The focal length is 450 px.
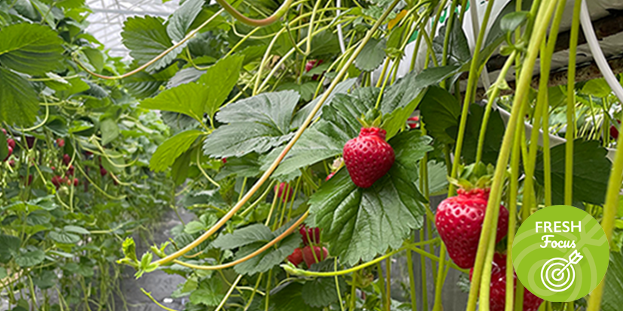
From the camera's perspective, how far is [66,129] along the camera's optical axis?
1682 mm

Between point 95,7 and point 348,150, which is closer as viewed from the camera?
point 348,150

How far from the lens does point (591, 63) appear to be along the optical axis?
32 cm

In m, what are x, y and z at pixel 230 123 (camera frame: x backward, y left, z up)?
(-0.43, 0.08, 0.03)

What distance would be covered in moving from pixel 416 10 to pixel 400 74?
16 centimetres

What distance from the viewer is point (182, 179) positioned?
80 centimetres

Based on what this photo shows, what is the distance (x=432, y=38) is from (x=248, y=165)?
0.37 m

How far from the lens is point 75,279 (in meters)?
2.46

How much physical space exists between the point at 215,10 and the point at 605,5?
70 centimetres

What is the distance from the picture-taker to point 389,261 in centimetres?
36

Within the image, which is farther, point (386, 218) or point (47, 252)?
point (47, 252)

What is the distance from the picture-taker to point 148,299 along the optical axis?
2.67 metres

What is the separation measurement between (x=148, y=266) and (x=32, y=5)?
1.36m

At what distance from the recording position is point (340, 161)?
0.43m

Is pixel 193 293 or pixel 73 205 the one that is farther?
pixel 73 205

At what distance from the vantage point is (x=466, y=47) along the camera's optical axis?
0.31 meters

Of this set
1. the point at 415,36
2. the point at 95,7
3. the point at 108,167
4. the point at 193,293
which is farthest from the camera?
the point at 95,7

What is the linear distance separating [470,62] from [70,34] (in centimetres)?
166

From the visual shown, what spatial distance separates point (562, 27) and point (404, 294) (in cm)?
130

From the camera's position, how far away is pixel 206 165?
1711 millimetres

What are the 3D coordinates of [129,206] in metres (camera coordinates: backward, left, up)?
(-2.88, 1.17, -0.33)

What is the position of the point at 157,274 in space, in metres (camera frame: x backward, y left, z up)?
(-2.96, 1.01, -0.78)

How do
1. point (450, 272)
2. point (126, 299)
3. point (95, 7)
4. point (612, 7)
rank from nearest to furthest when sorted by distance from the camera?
point (612, 7), point (450, 272), point (126, 299), point (95, 7)
